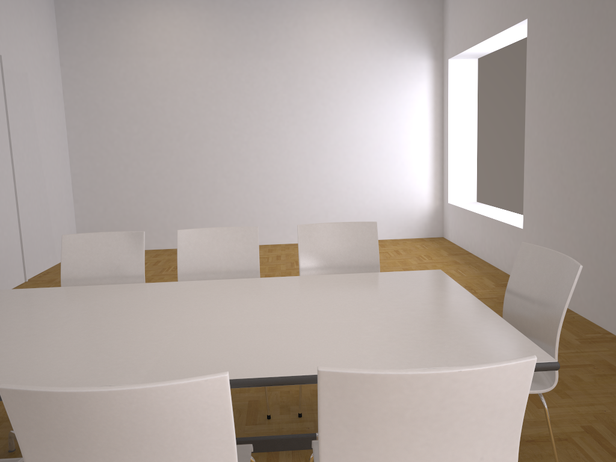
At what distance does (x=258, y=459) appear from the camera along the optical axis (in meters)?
2.40

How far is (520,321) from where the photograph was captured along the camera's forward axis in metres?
2.31

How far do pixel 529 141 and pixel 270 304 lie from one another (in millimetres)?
3589

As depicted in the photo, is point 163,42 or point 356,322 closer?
point 356,322

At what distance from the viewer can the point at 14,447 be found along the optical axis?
99.8 inches

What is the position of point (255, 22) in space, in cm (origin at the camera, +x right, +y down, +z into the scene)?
(-70, -265, 717)

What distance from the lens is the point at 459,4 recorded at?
6601 millimetres

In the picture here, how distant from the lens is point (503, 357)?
1.65 meters

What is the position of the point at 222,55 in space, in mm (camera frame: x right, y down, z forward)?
(-1158, -2218, 7207)

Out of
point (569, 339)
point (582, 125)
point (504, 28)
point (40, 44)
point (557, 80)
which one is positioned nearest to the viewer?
point (569, 339)

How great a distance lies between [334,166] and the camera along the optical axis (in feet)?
24.6

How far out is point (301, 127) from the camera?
7.39 metres

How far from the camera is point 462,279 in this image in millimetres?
5347

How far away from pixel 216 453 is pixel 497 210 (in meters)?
5.82

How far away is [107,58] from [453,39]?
15.0 feet

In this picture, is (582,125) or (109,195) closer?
(582,125)

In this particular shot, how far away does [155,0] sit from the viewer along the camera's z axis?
7.07m

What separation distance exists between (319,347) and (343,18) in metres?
6.30

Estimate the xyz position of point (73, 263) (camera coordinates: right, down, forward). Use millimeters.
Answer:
(-1350, 253, 3065)

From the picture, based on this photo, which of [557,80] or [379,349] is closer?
[379,349]

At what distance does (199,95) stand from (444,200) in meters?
3.71

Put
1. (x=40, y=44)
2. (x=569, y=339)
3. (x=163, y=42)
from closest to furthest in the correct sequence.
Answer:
(x=569, y=339) < (x=40, y=44) < (x=163, y=42)

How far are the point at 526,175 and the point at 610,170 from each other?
1.30 metres
